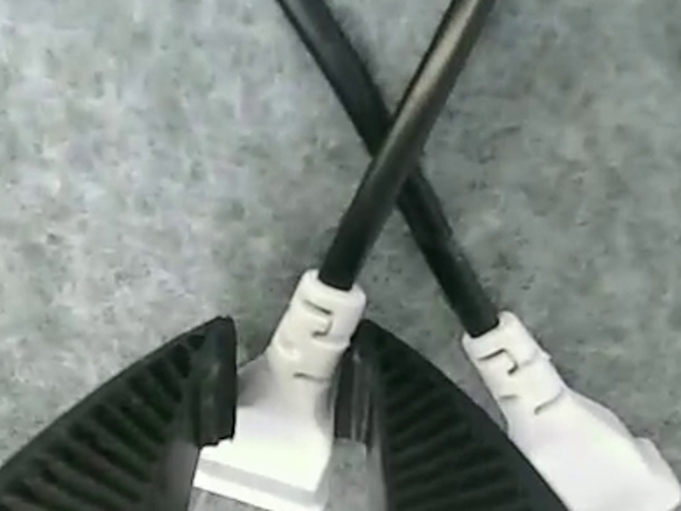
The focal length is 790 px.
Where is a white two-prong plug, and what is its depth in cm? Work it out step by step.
Position in the image: (286, 413)
Endpoints: (254, 504), (331, 288)
Apparent span = sqrt((331 - 254)**2 + (504 - 288)**2) = 229 px
Physical span ~ 3.8 cm
Depth = focal length * physical span / apparent span = 790 * 3.8 / 229 = 13.1 cm
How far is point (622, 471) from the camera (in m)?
0.13
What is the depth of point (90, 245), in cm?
12.6
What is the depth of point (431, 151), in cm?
12.0
